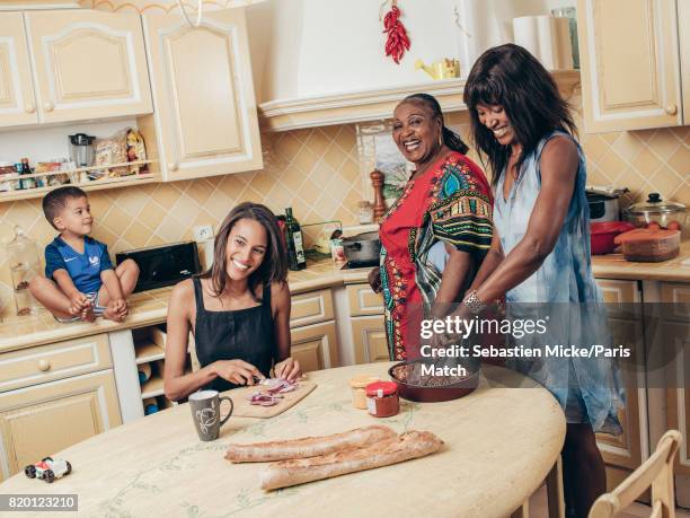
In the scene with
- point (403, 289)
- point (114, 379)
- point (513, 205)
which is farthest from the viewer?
point (114, 379)

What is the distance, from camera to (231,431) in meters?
1.91

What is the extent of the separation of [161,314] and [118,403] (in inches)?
15.7

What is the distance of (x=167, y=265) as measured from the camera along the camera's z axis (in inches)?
146

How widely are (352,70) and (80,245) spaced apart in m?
1.43

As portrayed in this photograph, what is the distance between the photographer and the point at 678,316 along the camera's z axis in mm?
2861

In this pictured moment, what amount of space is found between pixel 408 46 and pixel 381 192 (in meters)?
0.79

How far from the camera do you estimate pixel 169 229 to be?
388cm

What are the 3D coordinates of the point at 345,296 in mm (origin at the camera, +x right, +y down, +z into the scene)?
(3, 167, 3605)

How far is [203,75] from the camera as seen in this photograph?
11.6 ft

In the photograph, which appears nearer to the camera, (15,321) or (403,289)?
(403,289)

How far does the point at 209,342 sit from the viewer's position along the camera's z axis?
238cm

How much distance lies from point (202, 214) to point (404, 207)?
1559mm

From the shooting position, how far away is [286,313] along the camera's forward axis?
8.20ft

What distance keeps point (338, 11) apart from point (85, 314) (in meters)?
1.77

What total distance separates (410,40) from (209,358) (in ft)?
6.35

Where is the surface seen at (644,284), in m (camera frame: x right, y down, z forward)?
(1.09, 0.09, 2.92)

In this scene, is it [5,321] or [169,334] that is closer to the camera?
[169,334]

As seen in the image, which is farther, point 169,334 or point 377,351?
point 377,351

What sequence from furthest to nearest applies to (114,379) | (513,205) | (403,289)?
(114,379), (403,289), (513,205)

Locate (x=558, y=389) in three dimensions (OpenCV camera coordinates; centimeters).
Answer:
(57, 35, 215)

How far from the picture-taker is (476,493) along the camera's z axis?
58.5 inches

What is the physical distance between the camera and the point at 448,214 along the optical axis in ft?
8.33
